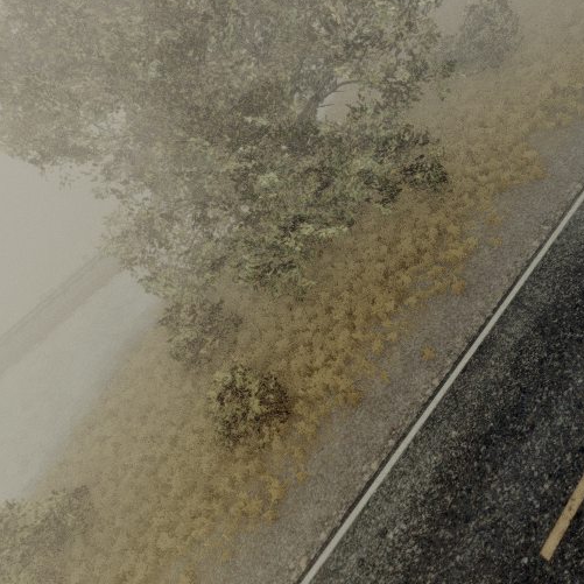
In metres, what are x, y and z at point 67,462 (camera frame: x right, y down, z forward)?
(-10.24, 7.73, 18.48)

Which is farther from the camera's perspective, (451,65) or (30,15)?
(451,65)

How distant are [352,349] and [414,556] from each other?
6304 millimetres

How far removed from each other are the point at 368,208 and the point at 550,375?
1177cm

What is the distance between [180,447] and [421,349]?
392 inches

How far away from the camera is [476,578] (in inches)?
308

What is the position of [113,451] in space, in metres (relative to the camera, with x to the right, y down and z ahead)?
(-7.51, 6.72, 16.95)

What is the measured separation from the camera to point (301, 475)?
11.4 meters

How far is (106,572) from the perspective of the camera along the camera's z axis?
12.8 meters

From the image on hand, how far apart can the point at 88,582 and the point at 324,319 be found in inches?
463

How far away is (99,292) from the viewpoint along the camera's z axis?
31.1 meters

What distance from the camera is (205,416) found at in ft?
51.0

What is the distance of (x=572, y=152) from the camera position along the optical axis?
13568 millimetres

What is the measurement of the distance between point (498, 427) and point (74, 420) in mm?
20425

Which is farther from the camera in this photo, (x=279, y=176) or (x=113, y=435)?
(x=113, y=435)

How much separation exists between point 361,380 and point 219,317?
22.3 ft

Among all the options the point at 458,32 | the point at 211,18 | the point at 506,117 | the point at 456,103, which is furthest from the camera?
the point at 458,32

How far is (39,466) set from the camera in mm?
19864

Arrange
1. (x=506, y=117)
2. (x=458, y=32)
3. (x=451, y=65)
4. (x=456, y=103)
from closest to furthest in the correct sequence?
1. (x=451, y=65)
2. (x=506, y=117)
3. (x=456, y=103)
4. (x=458, y=32)

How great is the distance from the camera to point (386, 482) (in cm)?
1001

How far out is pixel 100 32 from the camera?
1011cm

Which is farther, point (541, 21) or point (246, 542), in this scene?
point (541, 21)
